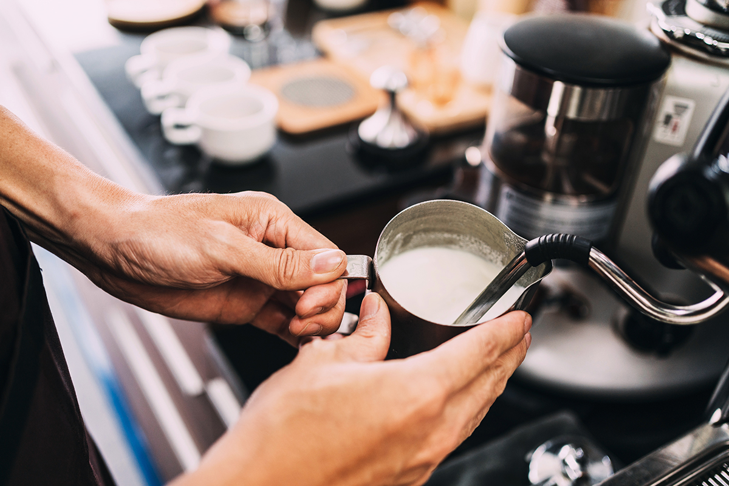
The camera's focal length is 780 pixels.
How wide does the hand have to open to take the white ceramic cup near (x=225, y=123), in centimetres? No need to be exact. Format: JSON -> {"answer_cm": 8}
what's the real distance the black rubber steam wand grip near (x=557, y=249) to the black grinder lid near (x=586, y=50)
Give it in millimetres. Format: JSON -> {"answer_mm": 198}
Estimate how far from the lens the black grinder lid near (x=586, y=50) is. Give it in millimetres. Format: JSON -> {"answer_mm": 575}
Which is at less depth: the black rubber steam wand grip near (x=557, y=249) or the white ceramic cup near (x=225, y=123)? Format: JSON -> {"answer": "black rubber steam wand grip"}
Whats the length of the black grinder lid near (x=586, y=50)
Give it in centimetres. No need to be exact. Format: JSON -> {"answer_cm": 12}
